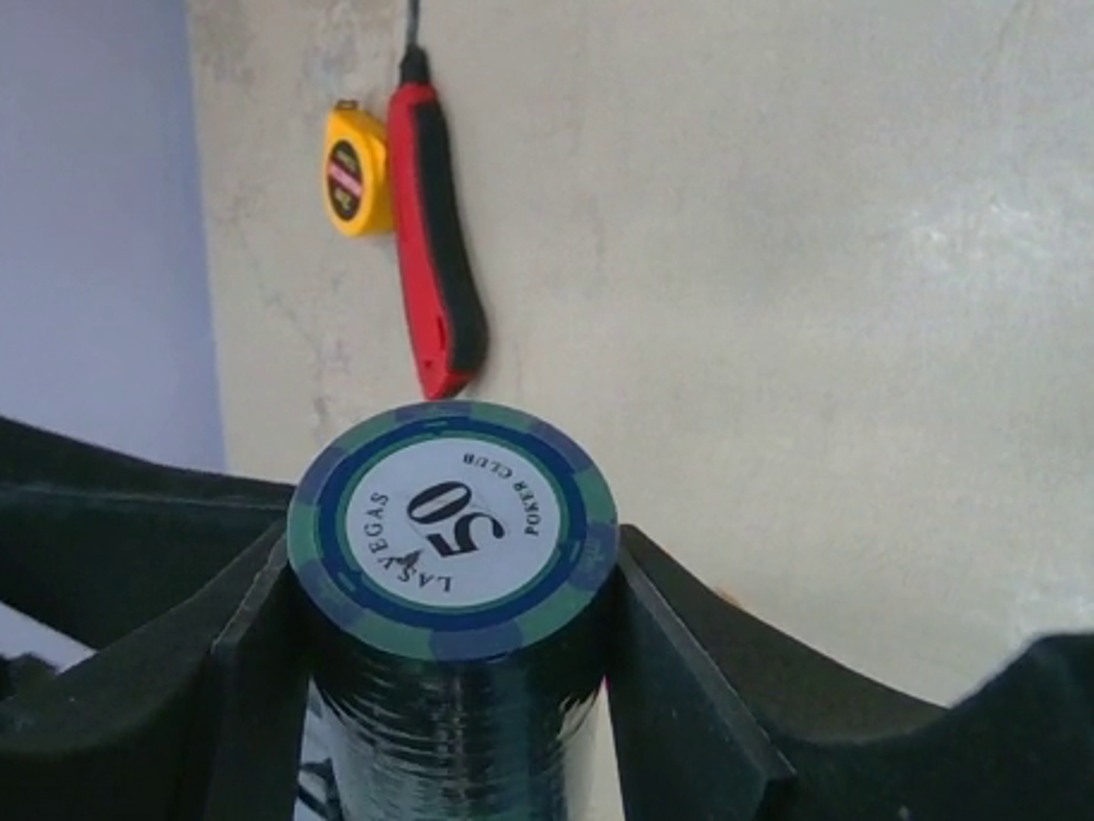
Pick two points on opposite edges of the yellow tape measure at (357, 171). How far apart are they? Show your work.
Physical span ≈ 6.4 cm
Endpoints: (357, 106), (357, 235)
Apparent span = 235 - 106 = 129 px
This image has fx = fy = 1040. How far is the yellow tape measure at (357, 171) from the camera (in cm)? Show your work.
Distance = focal length · physical span / apparent span = 1040 · 6.4 / 129 = 51.6 cm
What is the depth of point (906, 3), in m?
0.27
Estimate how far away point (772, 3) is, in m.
0.31
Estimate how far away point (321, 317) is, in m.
0.60
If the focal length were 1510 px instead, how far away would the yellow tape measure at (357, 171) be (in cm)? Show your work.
Distance = focal length · physical span / apparent span = 1510 · 6.4 / 129 = 74.9 cm
